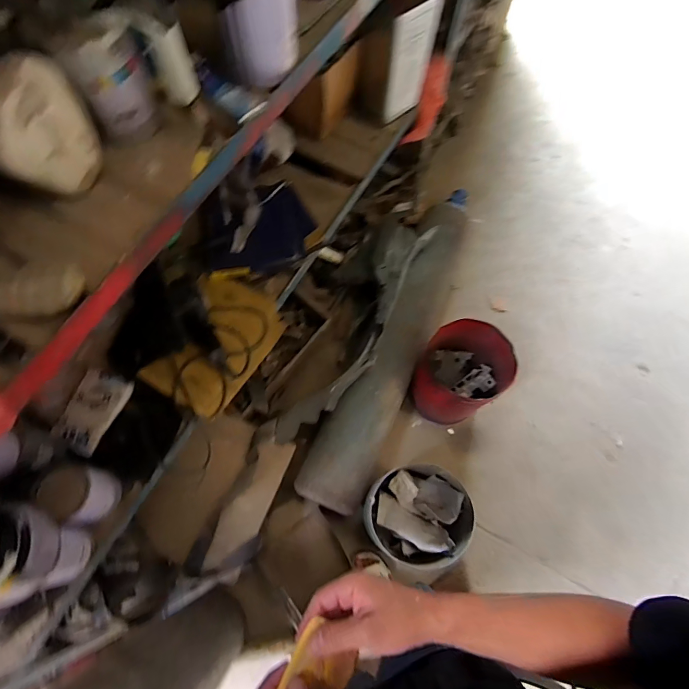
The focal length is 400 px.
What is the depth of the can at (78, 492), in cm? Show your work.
Endpoints: (34, 496), (121, 496)
Real size ≈ 16.8 cm
Apparent size = 121 - 34 = 87 px
Depth = focal length * real size / apparent size = 400 * 16.8 / 87 = 77.2 cm
